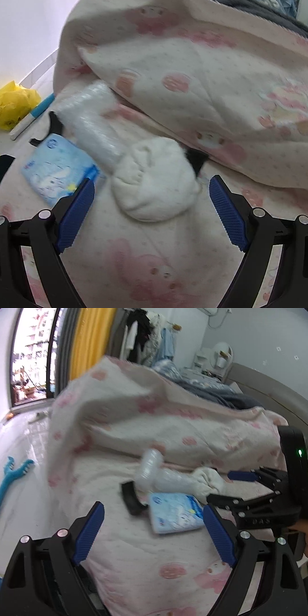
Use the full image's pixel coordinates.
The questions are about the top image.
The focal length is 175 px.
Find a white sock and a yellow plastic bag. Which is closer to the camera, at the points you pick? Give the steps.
White sock: pixel (158, 184), depth ~ 11.8 cm
Yellow plastic bag: pixel (13, 104), depth ~ 73.2 cm
Comparison: 11.8 < 73.2
Closer to the camera: white sock
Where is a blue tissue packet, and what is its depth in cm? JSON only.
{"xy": [59, 168], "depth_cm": 13.9}
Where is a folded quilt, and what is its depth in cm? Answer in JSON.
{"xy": [208, 67], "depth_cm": 15.0}
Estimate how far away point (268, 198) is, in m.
0.14
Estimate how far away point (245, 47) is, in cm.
14.4
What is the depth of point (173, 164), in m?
0.13
